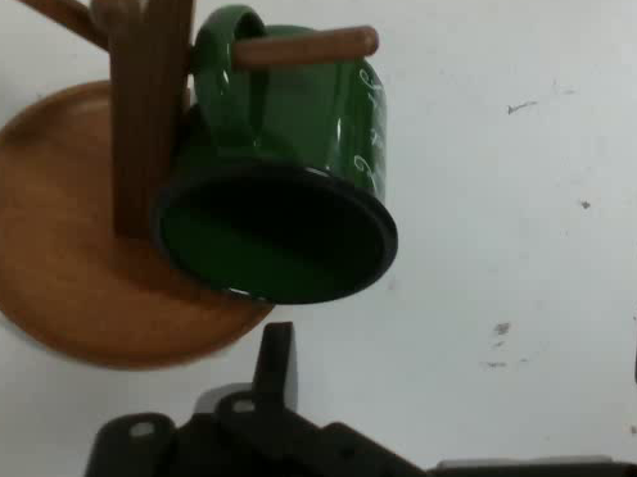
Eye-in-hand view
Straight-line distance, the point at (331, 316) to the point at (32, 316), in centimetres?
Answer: 13.9 cm
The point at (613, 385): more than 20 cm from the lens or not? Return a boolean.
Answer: True
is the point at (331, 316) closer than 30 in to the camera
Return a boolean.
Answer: True
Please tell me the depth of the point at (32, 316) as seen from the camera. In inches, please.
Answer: The depth is 13.3 in.
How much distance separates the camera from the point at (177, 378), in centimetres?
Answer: Roughly 35.5 cm from the viewpoint.
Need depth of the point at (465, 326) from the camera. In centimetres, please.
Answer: Depth: 40.8 cm.
